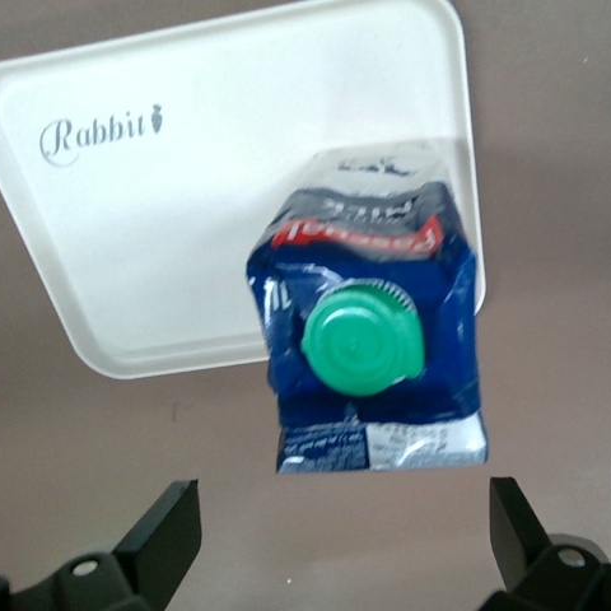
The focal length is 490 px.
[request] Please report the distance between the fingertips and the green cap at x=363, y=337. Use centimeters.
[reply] 5.8 cm
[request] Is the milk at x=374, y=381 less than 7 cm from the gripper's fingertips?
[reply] Yes
